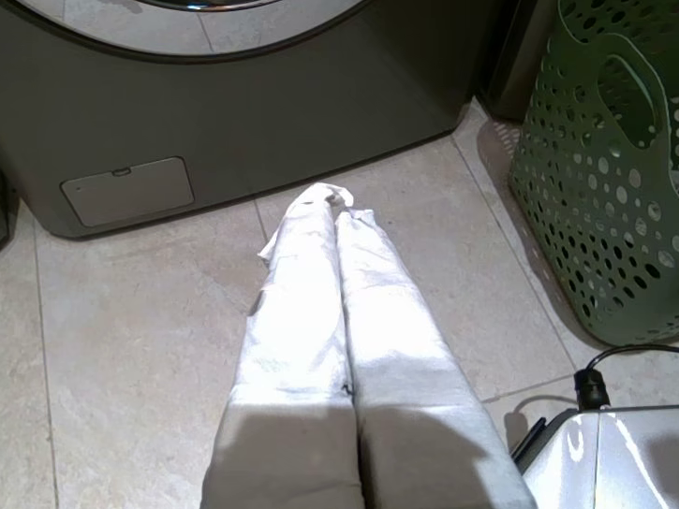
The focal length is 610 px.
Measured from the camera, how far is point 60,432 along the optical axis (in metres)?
0.725

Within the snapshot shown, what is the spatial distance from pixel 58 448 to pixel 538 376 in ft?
1.982

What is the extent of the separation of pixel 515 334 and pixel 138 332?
49.9cm

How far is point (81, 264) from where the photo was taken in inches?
33.13

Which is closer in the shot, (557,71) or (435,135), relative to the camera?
(557,71)

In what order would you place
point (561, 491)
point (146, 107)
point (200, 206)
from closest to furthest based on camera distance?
point (561, 491) → point (146, 107) → point (200, 206)

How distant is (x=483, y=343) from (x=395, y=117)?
0.334m

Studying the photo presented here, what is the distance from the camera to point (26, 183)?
72.1cm

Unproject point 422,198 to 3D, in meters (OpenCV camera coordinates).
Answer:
(0.121, -0.085, 0.926)

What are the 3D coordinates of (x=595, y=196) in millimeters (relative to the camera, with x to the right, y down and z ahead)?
(277, -65, 696)

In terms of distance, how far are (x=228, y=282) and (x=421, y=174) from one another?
1.114 ft

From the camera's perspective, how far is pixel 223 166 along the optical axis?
81.2 centimetres

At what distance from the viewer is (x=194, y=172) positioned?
0.802m

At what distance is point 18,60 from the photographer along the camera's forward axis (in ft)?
1.854

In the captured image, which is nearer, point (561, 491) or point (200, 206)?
point (561, 491)

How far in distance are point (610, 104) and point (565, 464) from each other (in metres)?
0.375

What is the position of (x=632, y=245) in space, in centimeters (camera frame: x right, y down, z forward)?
(30.3, -1.0, 66.8)

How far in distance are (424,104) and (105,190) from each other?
18.02 inches

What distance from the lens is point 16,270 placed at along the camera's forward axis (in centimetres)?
83.0

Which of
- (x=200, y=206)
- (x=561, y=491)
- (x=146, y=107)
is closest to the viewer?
(x=561, y=491)

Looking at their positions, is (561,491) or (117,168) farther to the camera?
(117,168)

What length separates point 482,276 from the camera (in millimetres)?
865

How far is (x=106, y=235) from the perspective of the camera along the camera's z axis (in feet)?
2.840
